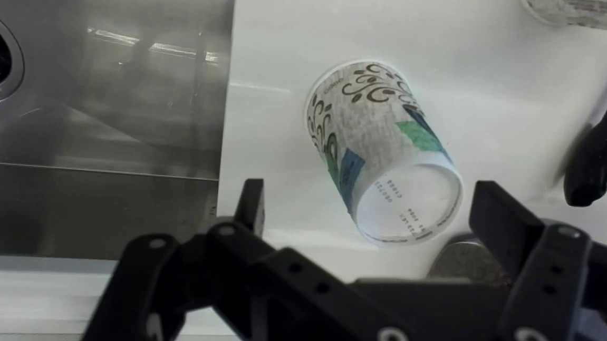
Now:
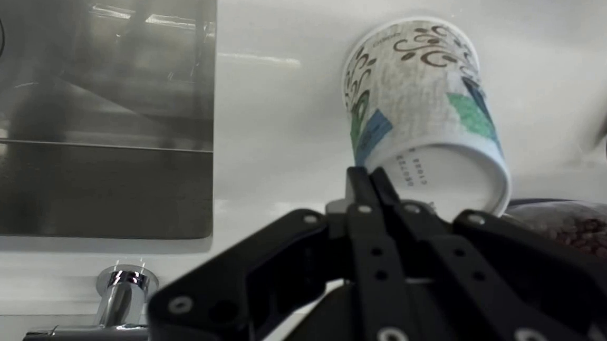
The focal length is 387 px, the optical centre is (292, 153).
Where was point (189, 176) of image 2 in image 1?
[189, 202]
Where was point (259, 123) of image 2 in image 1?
[261, 158]
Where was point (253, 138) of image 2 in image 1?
[255, 171]
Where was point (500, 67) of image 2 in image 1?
[470, 116]
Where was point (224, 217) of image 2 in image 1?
hidden
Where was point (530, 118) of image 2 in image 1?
[497, 159]
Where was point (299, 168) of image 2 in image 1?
[295, 199]
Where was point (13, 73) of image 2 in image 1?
[30, 103]
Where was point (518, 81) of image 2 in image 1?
[485, 128]
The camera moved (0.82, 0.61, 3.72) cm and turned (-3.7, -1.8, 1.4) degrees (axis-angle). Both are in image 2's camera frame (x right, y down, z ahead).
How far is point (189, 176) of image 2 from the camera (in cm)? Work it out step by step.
Same point in image 1: (189, 202)
Lens distortion: small
Corrected for the turn = (189, 202) rotated by (3.7, 1.8, -1.4) degrees = (203, 179)
Disparity in x = 203 − 189 = 14 px
Pixels from centre = 203 − 292 = -89 px
Depth = (focal length × move right − pixels from centre × move ahead) ÷ disparity = (387 × 0.82 − (-89) × 3.72) ÷ 14 = (317.34 − (-331.08)) ÷ 14 = 648.42 ÷ 14 = 46.3 cm
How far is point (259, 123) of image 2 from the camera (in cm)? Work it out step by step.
Same point in image 1: (261, 158)
Lens distortion: small
Corrected for the turn = (261, 158) rotated by (3.7, 1.8, -1.4) degrees = (273, 134)
Disparity in x = 273 − 259 = 14 px
Pixels from centre = 273 − 292 = -19 px
Depth = (focal length × move right − pixels from centre × move ahead) ÷ disparity = (387 × 0.82 − (-19) × 3.72) ÷ 14 = (317.34 − (-70.68)) ÷ 14 = 388.02 ÷ 14 = 27.7 cm
